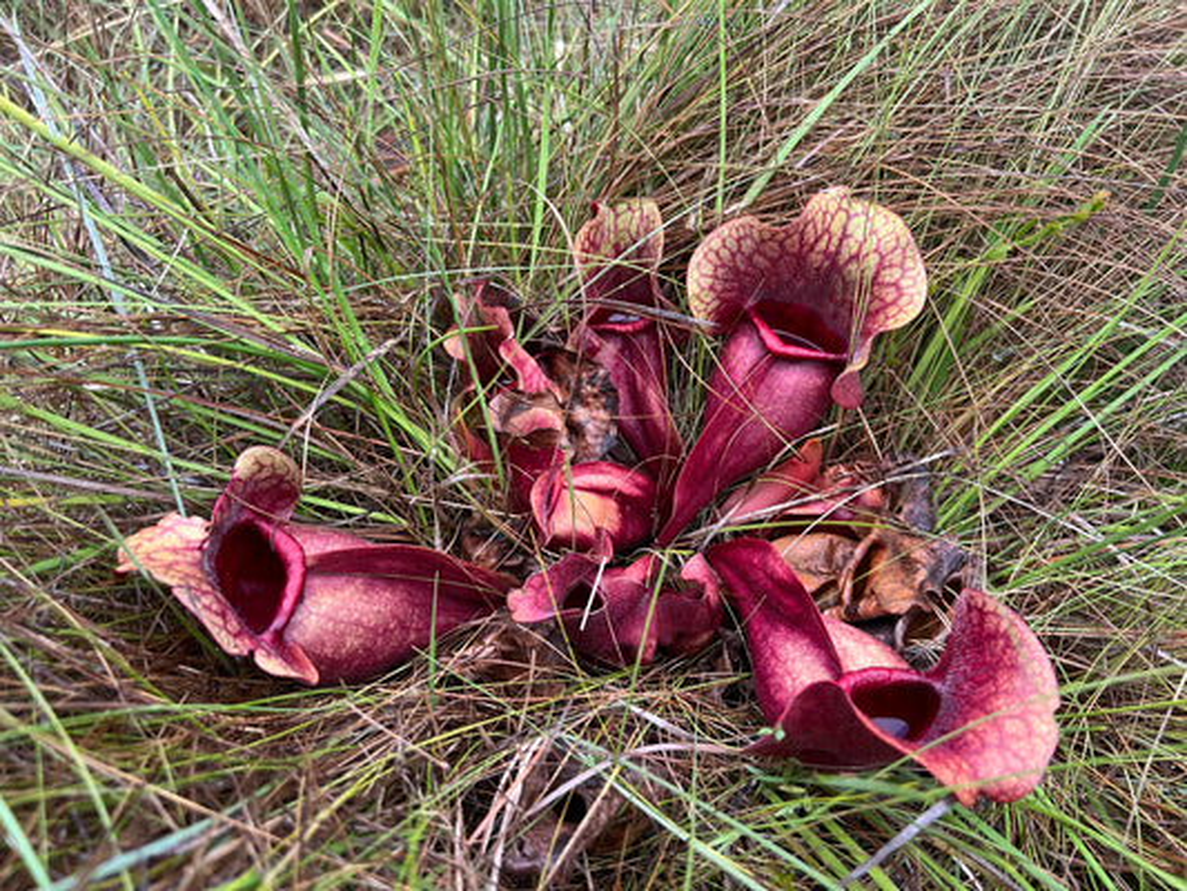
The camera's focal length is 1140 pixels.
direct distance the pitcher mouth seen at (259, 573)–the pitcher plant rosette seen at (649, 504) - 4.2 inches
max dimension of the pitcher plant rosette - 9.3 inches
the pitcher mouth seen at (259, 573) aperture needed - 0.9 inches
